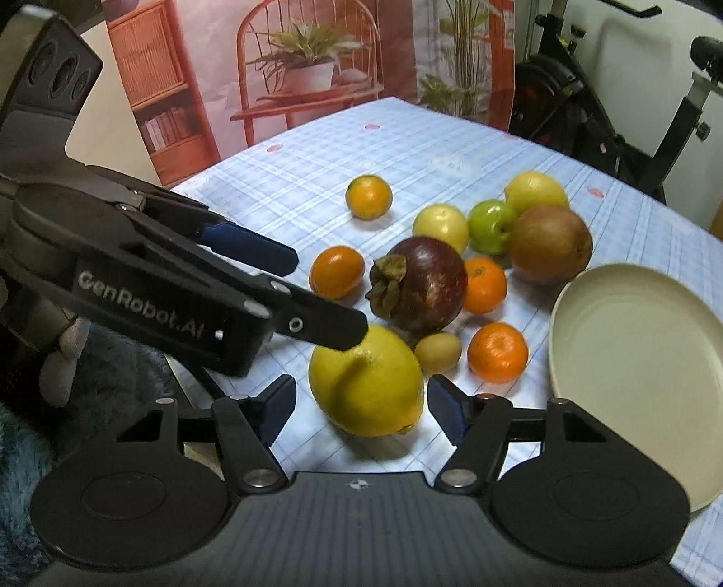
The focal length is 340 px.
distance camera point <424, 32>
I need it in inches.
~30.1 inches

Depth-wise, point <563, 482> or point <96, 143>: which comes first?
Point <563, 482>

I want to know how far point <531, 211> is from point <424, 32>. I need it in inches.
~36.2 inches

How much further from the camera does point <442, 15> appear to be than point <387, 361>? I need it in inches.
~22.6 inches

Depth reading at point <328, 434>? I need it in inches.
~7.2 inches

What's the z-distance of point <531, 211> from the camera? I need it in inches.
~8.4 inches

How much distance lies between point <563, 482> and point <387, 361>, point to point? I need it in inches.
~4.2 inches

